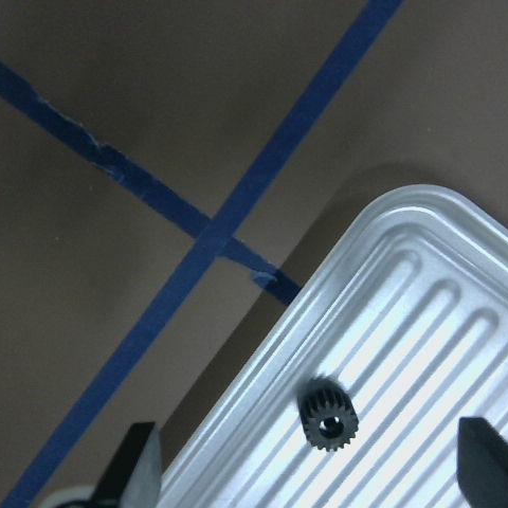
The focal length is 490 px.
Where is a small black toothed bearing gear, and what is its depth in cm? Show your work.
Position in the image: (328, 417)
Edge pixels: (313, 380), (339, 446)
Size in the image = sqrt((339 - 313)^2 + (446 - 380)^2) = 71 px
Physical size: about 2.7 cm
Depth = focal length * physical size / size in the image = 490 * 2.7 / 71 = 18.6 cm
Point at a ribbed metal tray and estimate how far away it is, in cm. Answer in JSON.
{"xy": [439, 320], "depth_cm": 19.2}
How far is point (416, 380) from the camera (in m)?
0.197
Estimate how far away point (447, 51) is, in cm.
17.6
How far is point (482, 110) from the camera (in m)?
0.180
